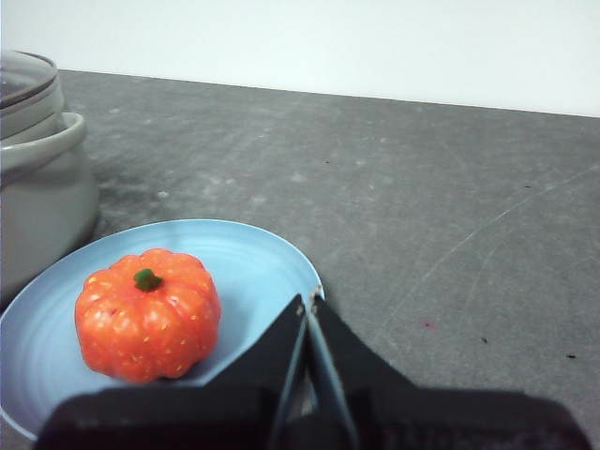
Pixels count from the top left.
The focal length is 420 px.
* **measured depth of the spot at (23, 247):** 27.6 centimetres
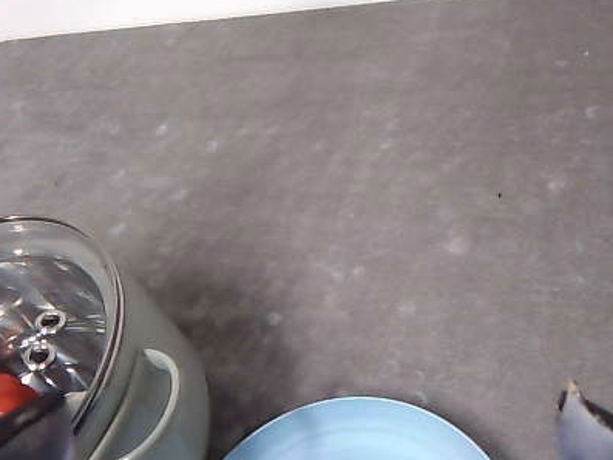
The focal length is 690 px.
* **measured depth of the spot at (50, 111):** 84.1 centimetres
